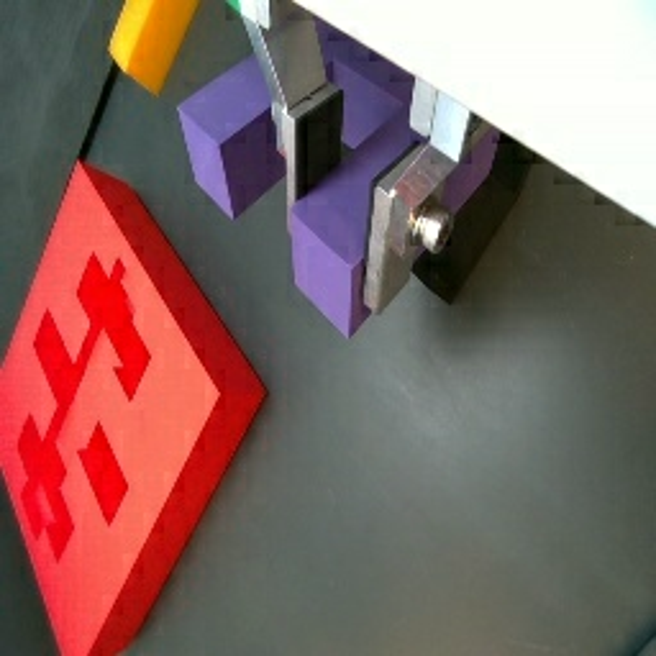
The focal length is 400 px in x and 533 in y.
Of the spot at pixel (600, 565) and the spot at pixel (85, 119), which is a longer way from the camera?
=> spot at pixel (85, 119)
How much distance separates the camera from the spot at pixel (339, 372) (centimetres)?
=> 27.4
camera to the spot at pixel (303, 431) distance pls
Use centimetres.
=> 28.4
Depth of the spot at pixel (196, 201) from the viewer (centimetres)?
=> 35.2
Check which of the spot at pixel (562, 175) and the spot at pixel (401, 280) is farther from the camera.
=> spot at pixel (562, 175)
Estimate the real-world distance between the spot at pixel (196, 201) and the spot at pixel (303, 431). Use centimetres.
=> 18.3
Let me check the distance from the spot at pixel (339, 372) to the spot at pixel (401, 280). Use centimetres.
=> 13.7
